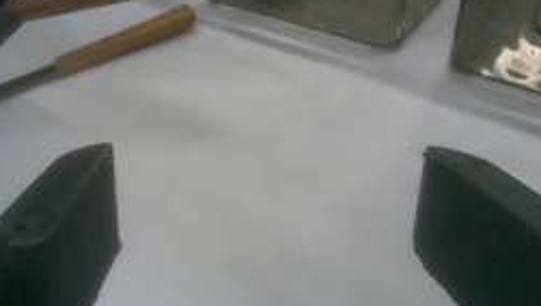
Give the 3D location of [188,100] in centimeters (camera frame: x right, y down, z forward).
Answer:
(-4.7, -3.0, 26.4)

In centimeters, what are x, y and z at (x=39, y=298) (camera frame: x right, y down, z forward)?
(-3.3, 2.1, 6.5)

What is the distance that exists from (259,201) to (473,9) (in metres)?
0.13

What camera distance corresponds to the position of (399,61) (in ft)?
0.88

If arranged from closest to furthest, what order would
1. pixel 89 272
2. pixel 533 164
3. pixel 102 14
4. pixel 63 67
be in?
pixel 89 272 < pixel 533 164 < pixel 63 67 < pixel 102 14

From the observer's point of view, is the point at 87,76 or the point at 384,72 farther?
the point at 87,76

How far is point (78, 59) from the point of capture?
292mm

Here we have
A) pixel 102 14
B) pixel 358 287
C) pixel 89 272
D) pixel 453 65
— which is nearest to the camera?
pixel 89 272

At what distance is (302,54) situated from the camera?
28.2 cm

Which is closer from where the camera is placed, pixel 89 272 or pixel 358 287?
pixel 89 272

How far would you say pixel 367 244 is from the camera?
0.623 feet

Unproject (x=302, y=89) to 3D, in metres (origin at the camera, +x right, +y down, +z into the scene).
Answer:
(0.017, -0.035, 0.260)

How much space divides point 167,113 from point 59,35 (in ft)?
0.46

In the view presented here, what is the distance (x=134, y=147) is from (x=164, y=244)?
0.215 feet

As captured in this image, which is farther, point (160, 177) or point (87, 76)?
point (87, 76)

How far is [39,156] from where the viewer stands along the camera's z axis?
244 mm

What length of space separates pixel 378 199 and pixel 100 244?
14.1cm

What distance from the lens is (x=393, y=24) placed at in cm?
26.1

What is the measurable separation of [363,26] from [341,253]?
139 mm

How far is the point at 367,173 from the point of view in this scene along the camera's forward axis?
0.21 m

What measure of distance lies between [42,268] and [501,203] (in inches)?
2.79

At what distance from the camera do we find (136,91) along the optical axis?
27.4 centimetres

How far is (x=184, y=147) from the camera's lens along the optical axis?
0.24 meters
